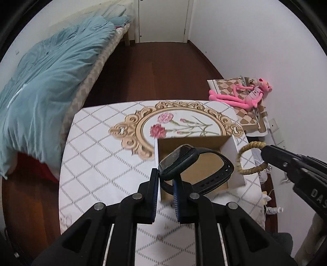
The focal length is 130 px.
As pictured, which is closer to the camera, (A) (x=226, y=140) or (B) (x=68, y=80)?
(A) (x=226, y=140)

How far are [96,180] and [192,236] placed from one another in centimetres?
25.9

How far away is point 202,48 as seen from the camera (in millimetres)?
1400

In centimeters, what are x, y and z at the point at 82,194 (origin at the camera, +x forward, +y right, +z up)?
(23.8, -20.1, -13.6)

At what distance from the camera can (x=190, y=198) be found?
0.078 meters

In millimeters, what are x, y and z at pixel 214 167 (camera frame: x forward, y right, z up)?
(290, 124, -72)

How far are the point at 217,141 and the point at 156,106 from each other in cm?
20.8

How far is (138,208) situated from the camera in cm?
7.3

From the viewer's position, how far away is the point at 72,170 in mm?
262

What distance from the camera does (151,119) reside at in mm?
353

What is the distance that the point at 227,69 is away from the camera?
3.355ft

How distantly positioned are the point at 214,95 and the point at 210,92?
33mm

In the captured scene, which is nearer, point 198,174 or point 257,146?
point 257,146

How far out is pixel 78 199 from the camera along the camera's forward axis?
0.752ft

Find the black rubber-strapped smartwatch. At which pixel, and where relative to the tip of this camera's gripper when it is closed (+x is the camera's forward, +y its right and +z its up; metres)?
(184, 162), offset (-0.025, 0.017, 0.015)

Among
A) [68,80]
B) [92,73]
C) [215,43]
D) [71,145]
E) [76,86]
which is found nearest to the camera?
[71,145]

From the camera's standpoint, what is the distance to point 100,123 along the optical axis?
0.337 metres

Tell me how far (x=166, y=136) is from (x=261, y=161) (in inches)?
26.43
